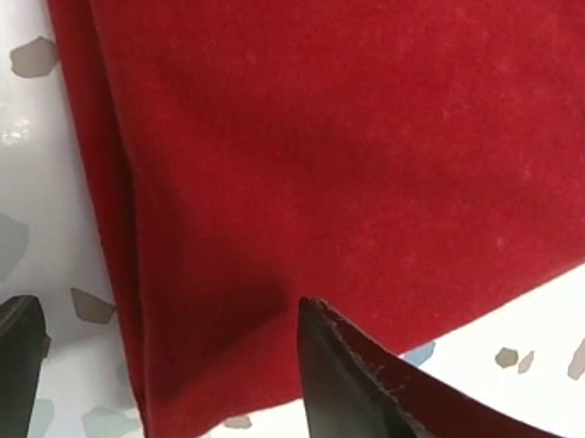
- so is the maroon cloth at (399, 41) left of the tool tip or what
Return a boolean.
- False
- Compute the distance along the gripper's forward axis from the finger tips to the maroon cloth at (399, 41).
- About 48 mm.
